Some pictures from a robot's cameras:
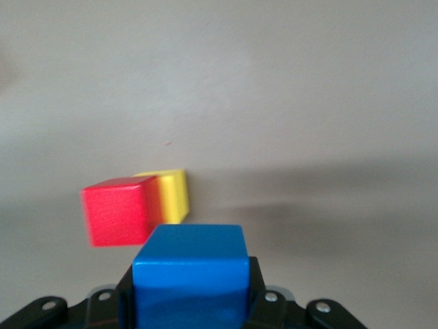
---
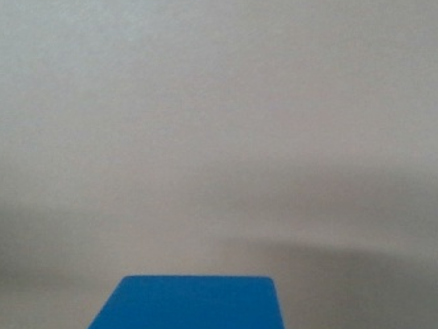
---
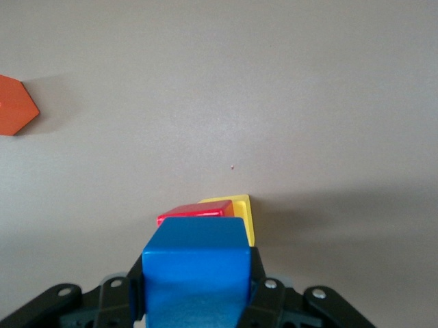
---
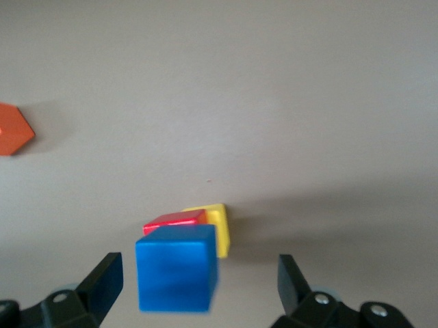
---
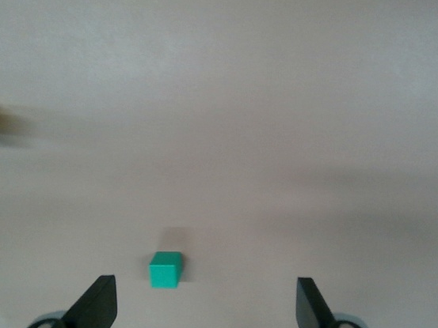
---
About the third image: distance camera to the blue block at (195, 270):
127 millimeters
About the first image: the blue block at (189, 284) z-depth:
123 millimeters
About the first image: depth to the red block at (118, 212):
216 millimeters
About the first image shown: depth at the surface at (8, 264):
357 millimeters
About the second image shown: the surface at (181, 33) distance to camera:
302 millimeters
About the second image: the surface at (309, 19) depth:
294 millimeters
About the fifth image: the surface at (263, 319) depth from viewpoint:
616 millimeters
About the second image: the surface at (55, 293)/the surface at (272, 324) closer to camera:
The surface at (272, 324)
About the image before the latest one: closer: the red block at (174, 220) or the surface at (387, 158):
The red block at (174, 220)
